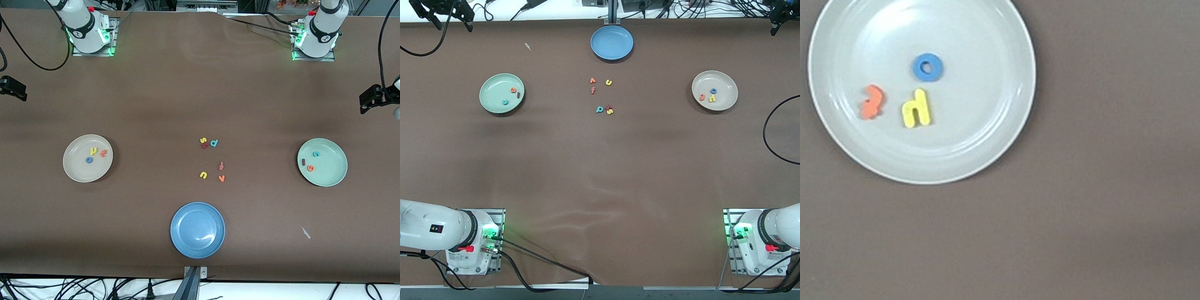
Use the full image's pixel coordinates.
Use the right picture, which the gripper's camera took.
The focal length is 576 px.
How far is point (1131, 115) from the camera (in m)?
0.54
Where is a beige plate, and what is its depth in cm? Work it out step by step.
Pixel: (969, 37)
Edge pixels: (808, 70), (1036, 70)
Size in the image = 1036 − 808 = 228 px
Actual size ≈ 20.0 cm
Depth = focal length × actual size ÷ size in the image = 576 × 20.0 ÷ 228 = 50.5 cm
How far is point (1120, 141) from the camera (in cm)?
54.9
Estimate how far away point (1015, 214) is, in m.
0.56
